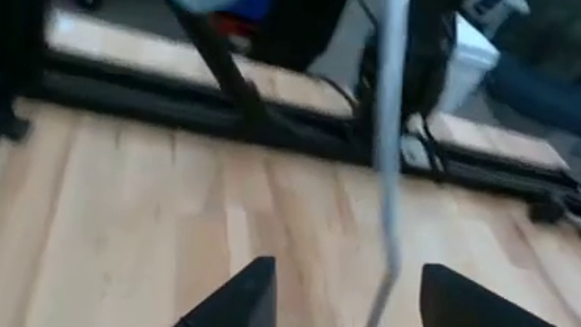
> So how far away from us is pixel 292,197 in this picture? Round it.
19 inches
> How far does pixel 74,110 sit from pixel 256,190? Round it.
7 inches
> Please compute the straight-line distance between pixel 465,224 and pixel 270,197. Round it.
9 inches
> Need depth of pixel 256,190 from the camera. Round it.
18 inches
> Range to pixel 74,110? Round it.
18 inches
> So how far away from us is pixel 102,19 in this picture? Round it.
82 inches
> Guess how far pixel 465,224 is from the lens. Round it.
22 inches
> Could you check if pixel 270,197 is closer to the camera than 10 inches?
no
